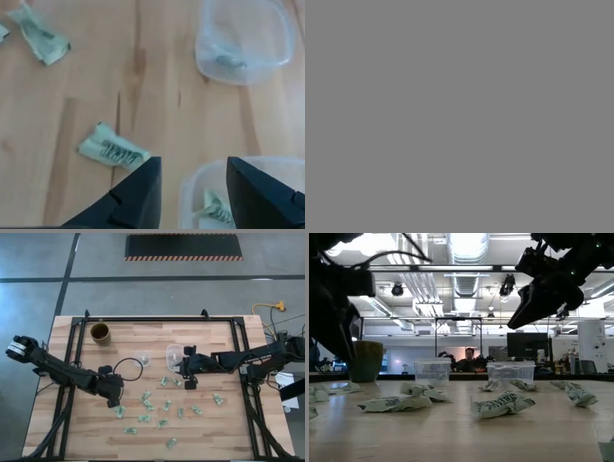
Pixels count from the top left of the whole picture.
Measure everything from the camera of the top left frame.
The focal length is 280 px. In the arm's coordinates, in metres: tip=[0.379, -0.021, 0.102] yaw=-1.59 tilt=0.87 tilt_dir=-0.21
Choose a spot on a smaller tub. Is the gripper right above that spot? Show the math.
Smaller tub: pixel (244, 32)
Spot straight below the gripper: (152, 219)
Offset right in the picture ≈ 0.097 m
Offset up in the picture ≈ 0.211 m
Picture right, in the arm's axes = (cos(yaw), sin(yaw)) = (cos(-1.59), sin(-1.59)) = (-0.019, -1.000)
Picture up, in the arm's axes = (-sin(yaw), cos(yaw)) = (1.000, -0.019)
Move = offset right × picture right + offset up × picture up = 0.097 × (-0.019, -1.000) + 0.211 × (1.000, -0.019) = (0.209, -0.101) m
Target = tip + move = (0.379, -0.021) + (0.209, -0.101) = (0.588, -0.122) m
Distance to move = √(0.209² + (-0.101)²) = 0.232 m
Lined up (within 0.02 m)? 0.232 ≥ 0.02, so no
